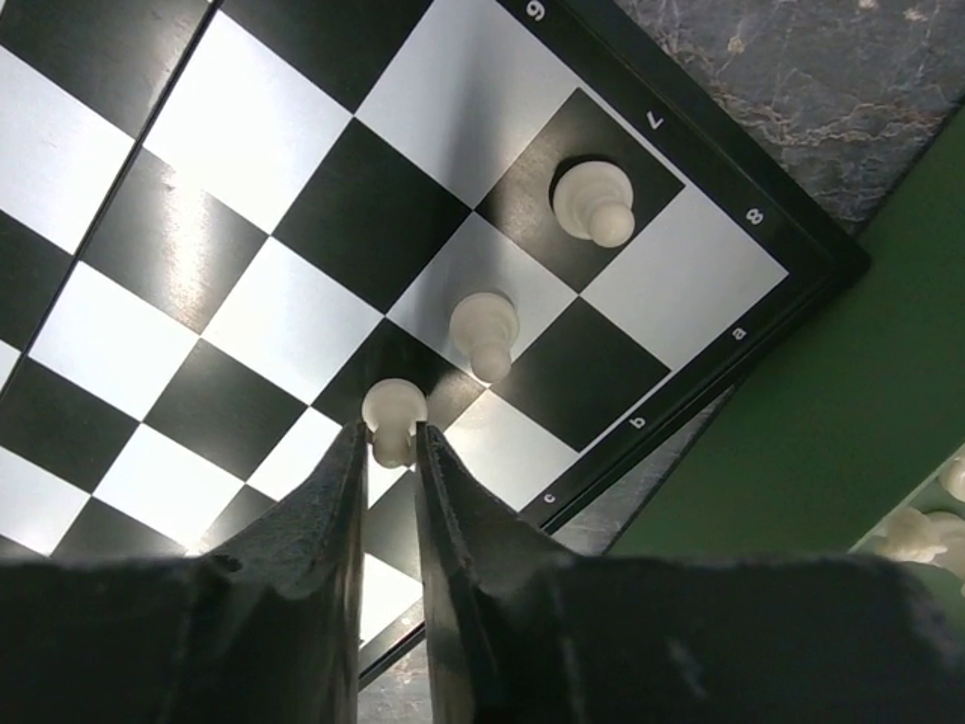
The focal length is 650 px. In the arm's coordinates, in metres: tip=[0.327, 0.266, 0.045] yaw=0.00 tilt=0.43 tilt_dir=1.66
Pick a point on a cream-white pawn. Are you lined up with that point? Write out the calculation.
Cream-white pawn: at (395, 408)
Where the gripper would land: (390, 440)
Offset right in the image ≈ 0.000 m
Offset up in the image ≈ 0.004 m
Image right, in the arm's axes = (cos(yaw), sin(yaw)) = (cos(0.00), sin(0.00)) = (1.000, 0.000)
Image up, in the arm's axes = (-sin(yaw), cos(yaw)) = (0.000, 1.000)
Move = offset right × image right + offset up × image up = 0.000 × (1.000, 0.000) + 0.004 × (0.000, 1.000) = (0.000, 0.004) m
Target = tip + move = (0.327, 0.266) + (0.000, 0.004) = (0.327, 0.270) m
Length of the move = √(0.000² + 0.004²) = 0.004 m
Lined up (within 0.02 m)? 0.004 < 0.02, so yes
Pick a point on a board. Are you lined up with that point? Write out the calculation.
Board: at (142, 214)
Where the gripper would land: (390, 440)
Offset right in the image ≈ -0.054 m
Offset up in the image ≈ 0.049 m
Image right, in the arm's axes = (cos(yaw), sin(yaw)) = (cos(0.00), sin(0.00)) = (1.000, 0.000)
Image up, in the arm's axes = (-sin(yaw), cos(yaw)) = (0.000, 1.000)
Move = offset right × image right + offset up × image up = -0.054 × (1.000, 0.000) + 0.049 × (0.000, 1.000) = (-0.054, 0.049) m
Target = tip + move = (0.327, 0.266) + (-0.054, 0.049) = (0.273, 0.315) m
Length of the move = √((-0.054)² + 0.049²) = 0.073 m
Lined up (within 0.02 m)? 0.073 ≥ 0.02, so no
